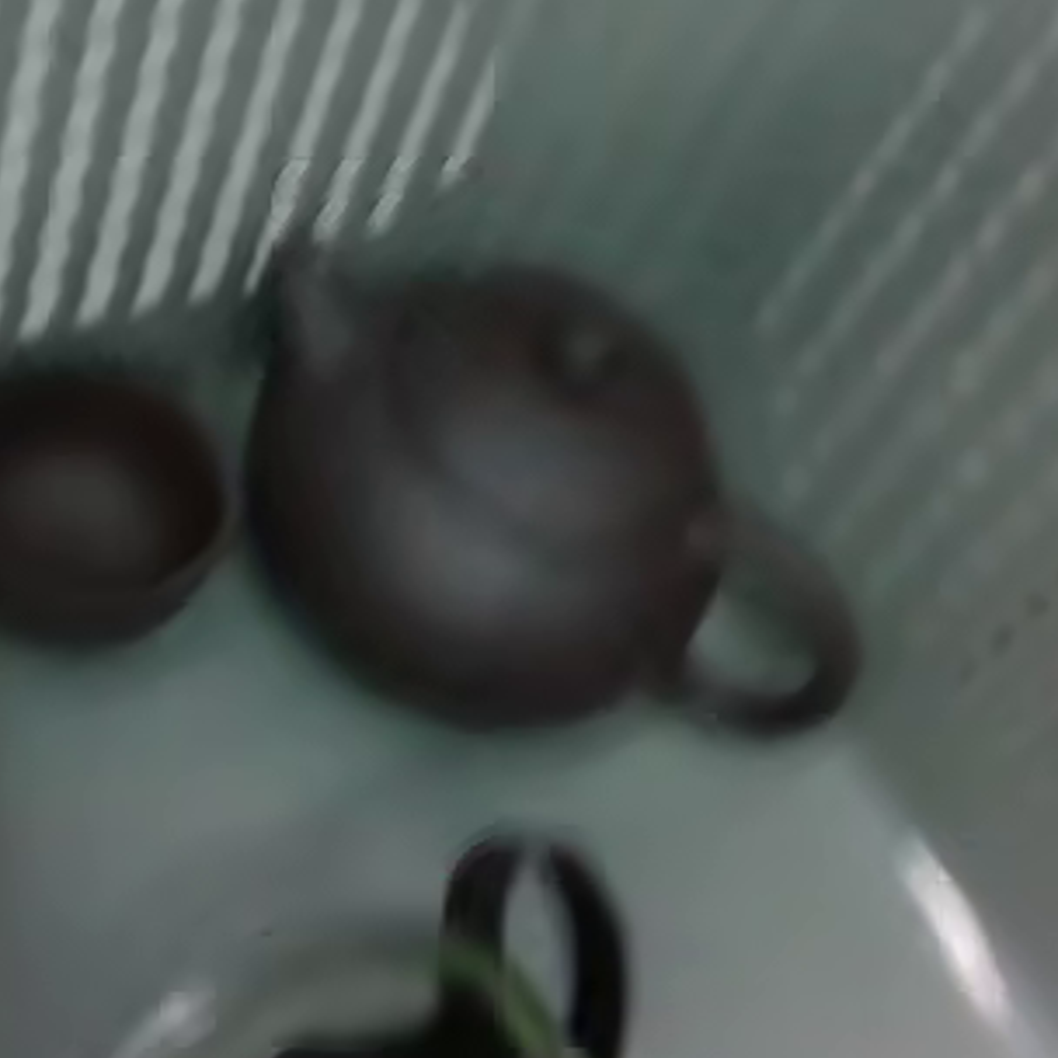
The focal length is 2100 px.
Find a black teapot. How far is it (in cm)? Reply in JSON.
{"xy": [492, 513], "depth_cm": 32.3}
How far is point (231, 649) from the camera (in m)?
0.346
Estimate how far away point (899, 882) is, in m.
0.354
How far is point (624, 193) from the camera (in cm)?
36.3
